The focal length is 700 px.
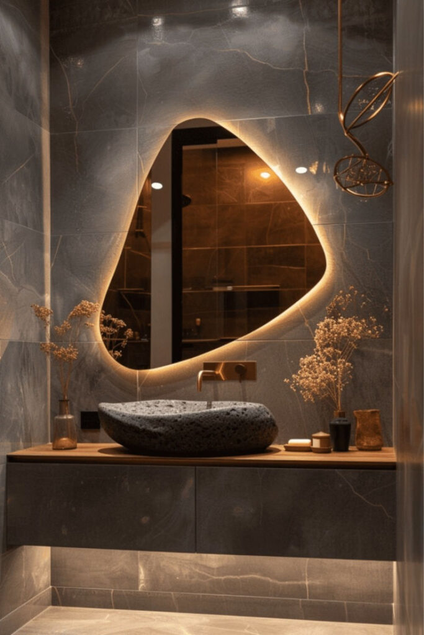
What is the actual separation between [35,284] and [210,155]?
0.88m

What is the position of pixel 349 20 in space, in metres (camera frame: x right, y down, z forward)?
(0.54, -1.16, 2.73)

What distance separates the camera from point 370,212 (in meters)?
2.69

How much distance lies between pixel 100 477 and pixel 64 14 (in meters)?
1.94

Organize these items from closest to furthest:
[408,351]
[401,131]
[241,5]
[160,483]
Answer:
[408,351] → [401,131] → [160,483] → [241,5]

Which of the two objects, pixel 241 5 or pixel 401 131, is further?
pixel 241 5

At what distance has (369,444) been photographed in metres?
2.52

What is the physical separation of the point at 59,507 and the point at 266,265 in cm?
120

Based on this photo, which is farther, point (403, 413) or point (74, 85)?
point (74, 85)

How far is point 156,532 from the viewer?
241cm

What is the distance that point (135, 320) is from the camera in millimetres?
2859

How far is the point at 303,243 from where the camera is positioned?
274 cm

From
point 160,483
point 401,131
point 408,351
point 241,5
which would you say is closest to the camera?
point 408,351

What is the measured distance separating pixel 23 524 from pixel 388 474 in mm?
1291

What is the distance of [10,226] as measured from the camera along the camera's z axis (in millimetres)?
2627

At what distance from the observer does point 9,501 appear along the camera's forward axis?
2512 mm

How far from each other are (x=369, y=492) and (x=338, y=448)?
0.26m

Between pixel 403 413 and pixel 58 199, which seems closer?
pixel 403 413

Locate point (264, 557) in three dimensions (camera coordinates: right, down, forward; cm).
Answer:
(21, 95, 275)

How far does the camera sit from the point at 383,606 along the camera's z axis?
8.63 feet

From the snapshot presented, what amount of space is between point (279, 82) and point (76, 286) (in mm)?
1170

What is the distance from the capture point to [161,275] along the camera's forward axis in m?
2.84

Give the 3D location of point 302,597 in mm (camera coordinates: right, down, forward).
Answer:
(347, 1081, 2693)
